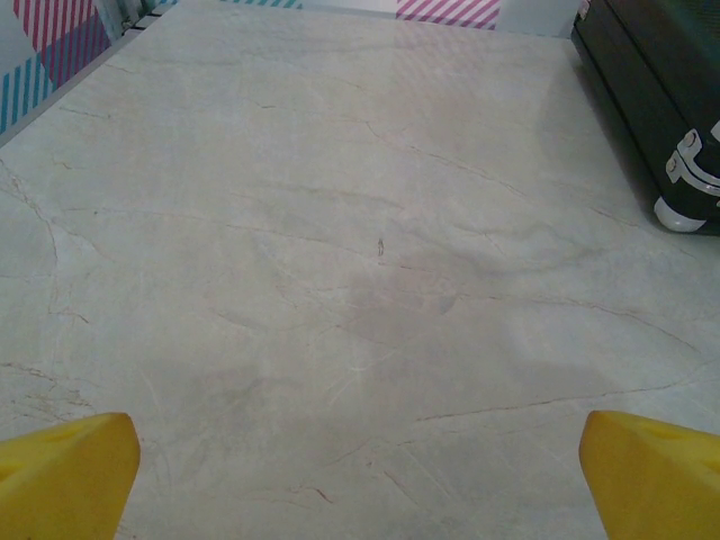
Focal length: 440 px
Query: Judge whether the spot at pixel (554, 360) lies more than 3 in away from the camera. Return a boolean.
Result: true
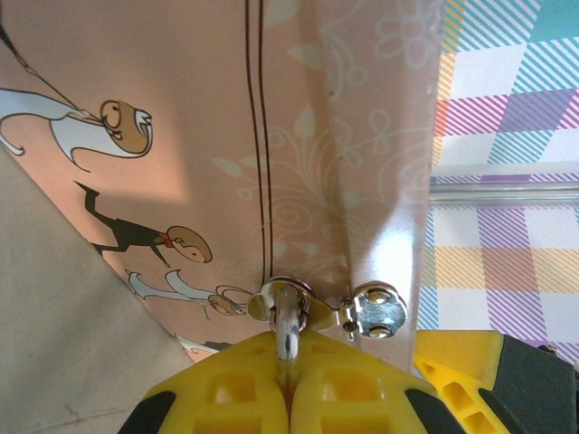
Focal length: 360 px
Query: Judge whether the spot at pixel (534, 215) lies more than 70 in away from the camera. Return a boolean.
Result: false
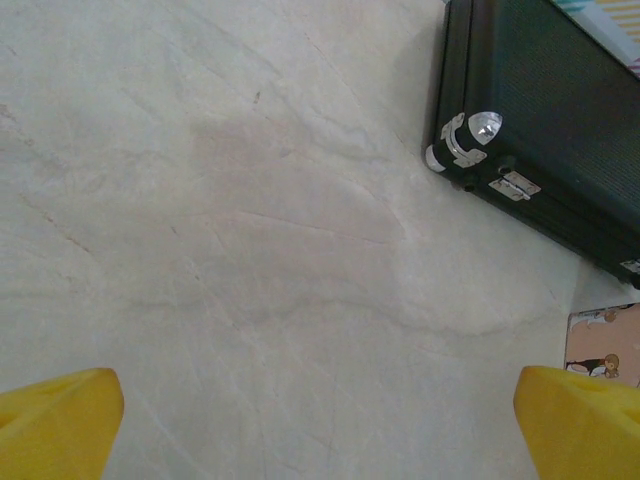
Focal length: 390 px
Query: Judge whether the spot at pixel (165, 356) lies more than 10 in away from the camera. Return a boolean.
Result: false
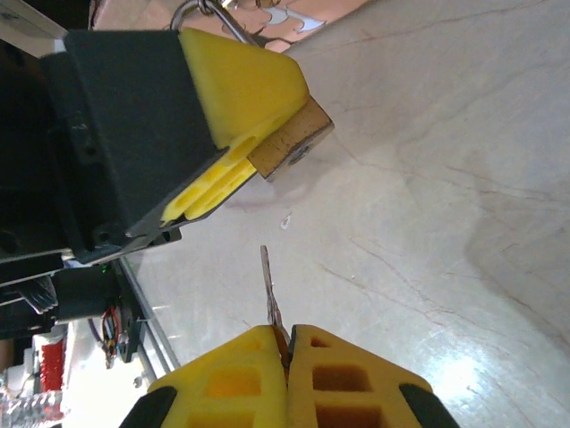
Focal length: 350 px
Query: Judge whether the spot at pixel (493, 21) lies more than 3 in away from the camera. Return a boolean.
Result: true
